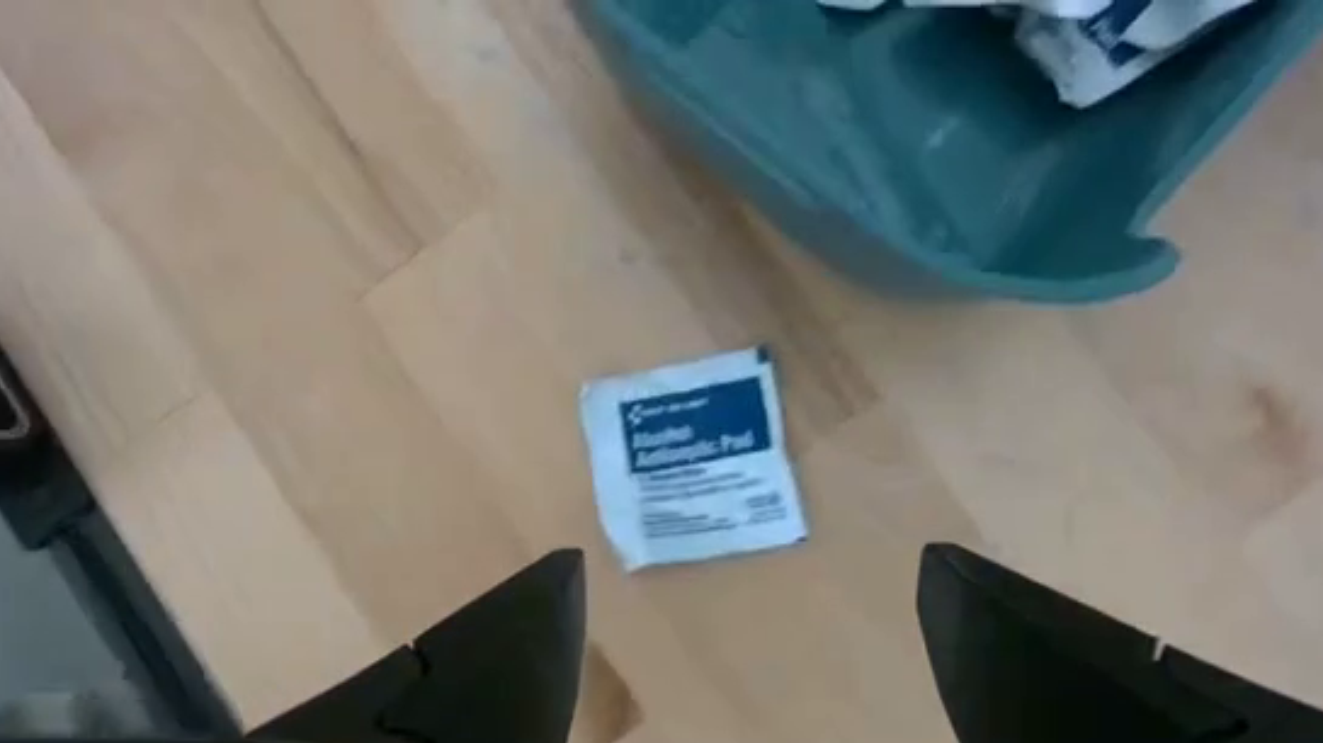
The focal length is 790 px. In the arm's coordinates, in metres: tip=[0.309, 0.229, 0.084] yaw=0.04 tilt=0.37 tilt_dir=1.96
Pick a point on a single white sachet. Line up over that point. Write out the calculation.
Single white sachet: pixel (690, 457)
Going straight down, the gripper lands at: (764, 516)
Gap right in the picture ≈ -0.017 m
Gap up in the picture ≈ 0.014 m
Picture right, in the arm's axes = (cos(yaw), sin(yaw)) = (cos(0.04), sin(0.04)) = (0.999, 0.040)
Picture up, in the arm's axes = (-sin(yaw), cos(yaw)) = (-0.040, 0.999)
Move = gap right × picture right + gap up × picture up = -0.017 × (0.999, 0.040) + 0.014 × (-0.040, 0.999) = (-0.018, 0.013) m
Target = tip + move = (0.309, 0.229) + (-0.018, 0.013) = (0.291, 0.242) m
Length of the move = √((-0.018)² + 0.013²) = 0.022 m
Lined up already (within 0.02 m)? 0.022 ≥ 0.02, so no
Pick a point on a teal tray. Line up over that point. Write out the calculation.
Teal tray: pixel (960, 168)
Going straight down, the gripper lands at: (764, 516)
Gap right in the picture ≈ 0.045 m
Gap up in the picture ≈ 0.082 m
Picture right, in the arm's axes = (cos(yaw), sin(yaw)) = (cos(0.04), sin(0.04)) = (0.999, 0.040)
Picture up, in the arm's axes = (-sin(yaw), cos(yaw)) = (-0.040, 0.999)
Move = gap right × picture right + gap up × picture up = 0.045 × (0.999, 0.040) + 0.082 × (-0.040, 0.999) = (0.042, 0.084) m
Target = tip + move = (0.309, 0.229) + (0.042, 0.084) = (0.351, 0.313) m
Length of the move = √(0.042² + 0.084²) = 0.094 m
Lined up already (within 0.02 m)? 0.094 ≥ 0.02, so no
